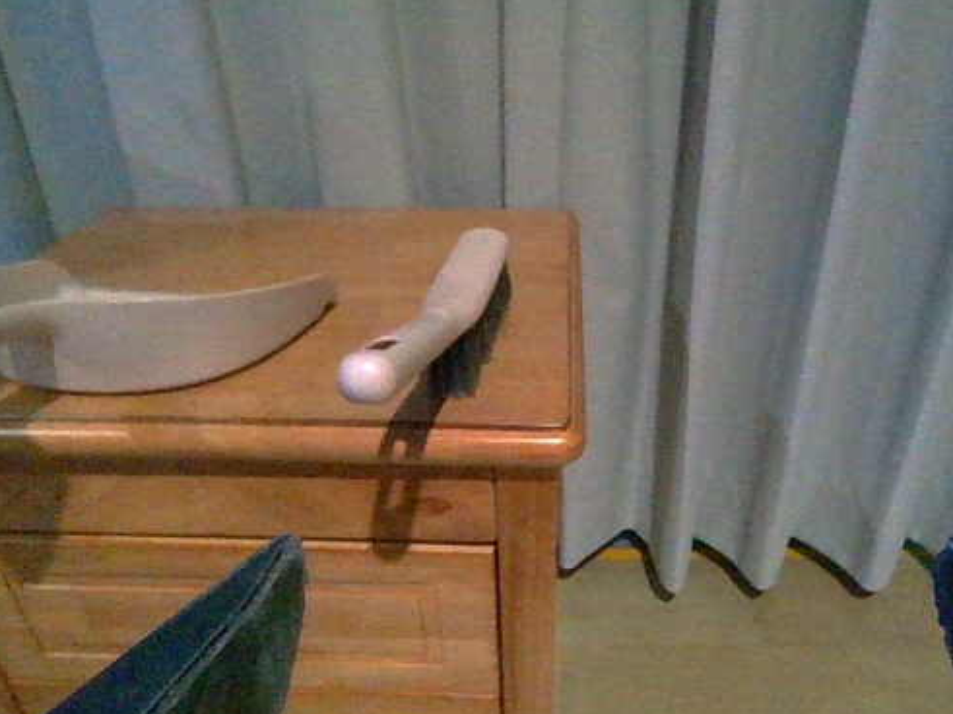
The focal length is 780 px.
the brush @ <433, 315> sideways distance from gripper: Left 7.1 cm.
distance camera to the brush @ <433, 315>: 41.1 cm.
